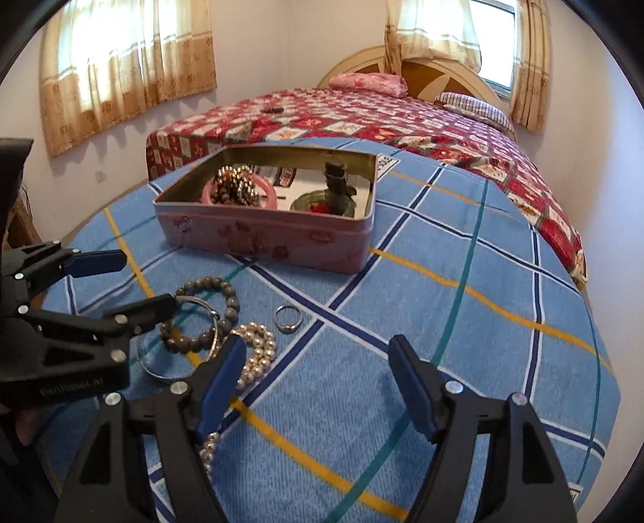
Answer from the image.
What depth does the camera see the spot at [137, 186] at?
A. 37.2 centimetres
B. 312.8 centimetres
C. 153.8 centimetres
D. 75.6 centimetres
C
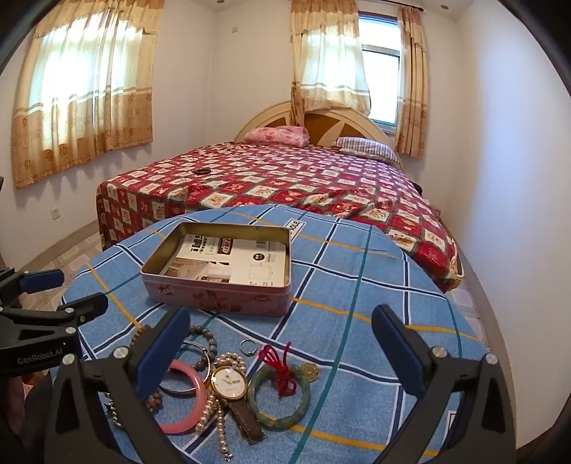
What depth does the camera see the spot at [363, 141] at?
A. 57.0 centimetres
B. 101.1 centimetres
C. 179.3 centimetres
C
